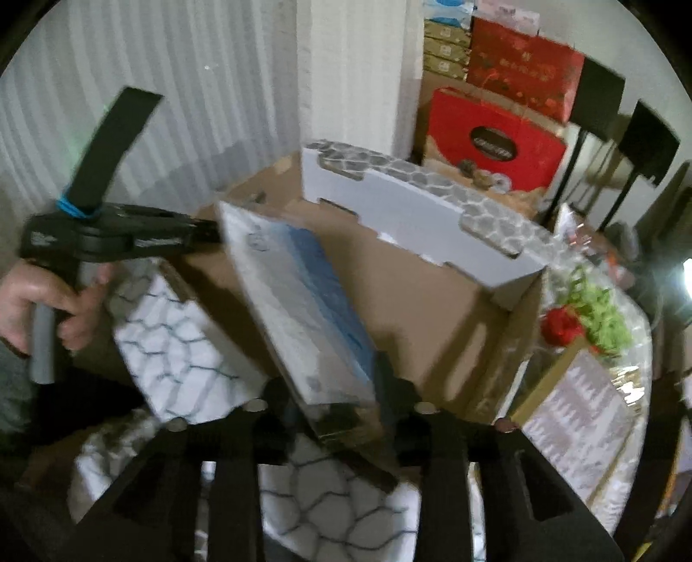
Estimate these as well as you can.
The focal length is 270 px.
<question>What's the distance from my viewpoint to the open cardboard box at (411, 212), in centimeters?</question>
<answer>I'd estimate 21.4 centimeters.</answer>
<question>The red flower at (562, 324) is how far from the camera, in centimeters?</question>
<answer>It's 16.5 centimeters away.</answer>
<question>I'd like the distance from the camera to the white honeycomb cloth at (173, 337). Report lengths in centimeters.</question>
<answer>Around 19.2 centimeters.</answer>
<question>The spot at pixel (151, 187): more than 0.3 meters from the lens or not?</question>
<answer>yes</answer>
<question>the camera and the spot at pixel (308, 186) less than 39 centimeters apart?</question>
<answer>yes</answer>
